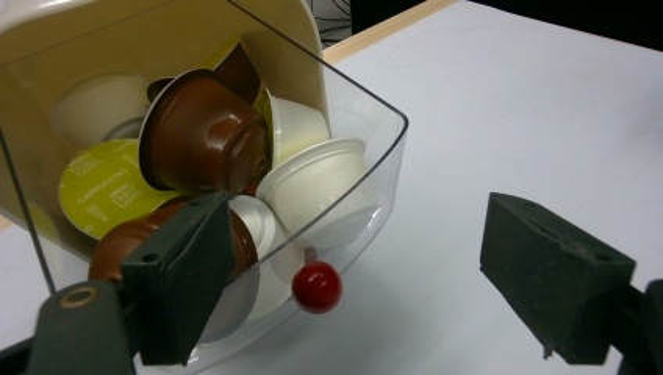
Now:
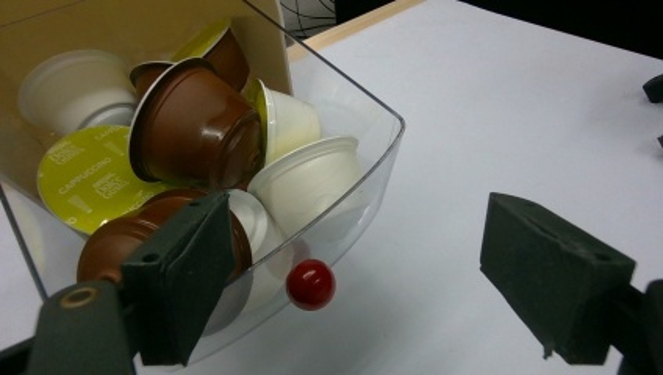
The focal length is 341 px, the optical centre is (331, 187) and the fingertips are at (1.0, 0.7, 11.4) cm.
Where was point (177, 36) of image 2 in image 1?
[193, 54]
